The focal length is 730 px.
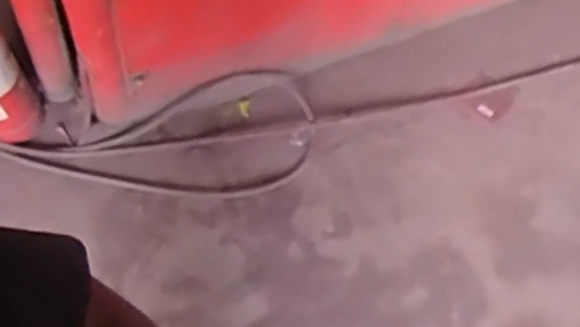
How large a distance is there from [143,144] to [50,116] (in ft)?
0.738

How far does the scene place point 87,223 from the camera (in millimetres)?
1629

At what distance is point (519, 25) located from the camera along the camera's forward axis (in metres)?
1.879

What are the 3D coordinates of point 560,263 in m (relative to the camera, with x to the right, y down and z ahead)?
(0.597, 0.222, 1.635)

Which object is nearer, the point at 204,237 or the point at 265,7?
the point at 265,7

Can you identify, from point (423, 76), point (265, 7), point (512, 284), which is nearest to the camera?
point (265, 7)

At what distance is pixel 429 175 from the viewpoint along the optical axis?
1.716m

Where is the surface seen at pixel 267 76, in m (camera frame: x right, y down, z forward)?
(-0.053, -0.208, 1.739)

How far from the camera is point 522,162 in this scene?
1743mm

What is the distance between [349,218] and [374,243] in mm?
79

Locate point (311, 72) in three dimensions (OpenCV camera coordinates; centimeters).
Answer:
(5.2, -22.4, 178.2)

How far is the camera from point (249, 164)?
1.658 metres

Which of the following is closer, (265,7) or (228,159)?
(265,7)

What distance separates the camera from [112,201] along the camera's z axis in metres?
1.640

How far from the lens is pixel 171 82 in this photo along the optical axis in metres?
1.564

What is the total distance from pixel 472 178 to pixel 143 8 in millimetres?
851

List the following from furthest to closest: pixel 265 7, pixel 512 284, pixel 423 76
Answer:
pixel 423 76
pixel 512 284
pixel 265 7

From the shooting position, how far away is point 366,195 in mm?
1680

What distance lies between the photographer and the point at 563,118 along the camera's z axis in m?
1.807

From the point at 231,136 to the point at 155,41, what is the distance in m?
0.323

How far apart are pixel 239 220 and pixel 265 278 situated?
0.142 metres

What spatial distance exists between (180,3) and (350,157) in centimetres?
56.5

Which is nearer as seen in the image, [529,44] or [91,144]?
[91,144]
